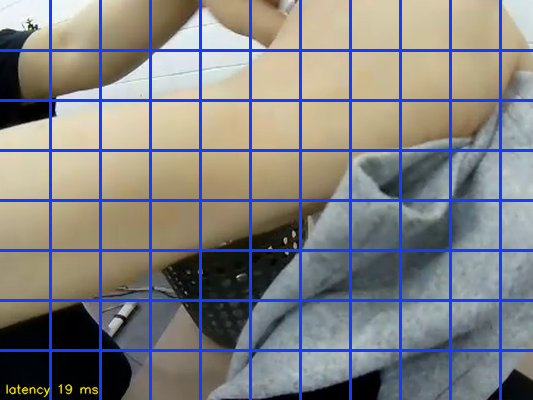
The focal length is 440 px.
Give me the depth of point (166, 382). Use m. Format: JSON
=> {"estimate_m": 0.61}
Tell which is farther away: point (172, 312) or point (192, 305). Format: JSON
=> {"estimate": "point (172, 312)"}
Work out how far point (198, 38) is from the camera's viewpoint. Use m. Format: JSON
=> {"estimate_m": 1.75}
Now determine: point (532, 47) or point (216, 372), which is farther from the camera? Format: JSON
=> {"estimate": "point (532, 47)"}
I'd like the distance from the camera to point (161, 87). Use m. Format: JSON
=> {"estimate_m": 1.92}
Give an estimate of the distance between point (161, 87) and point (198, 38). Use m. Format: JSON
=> {"estimate_m": 0.30}
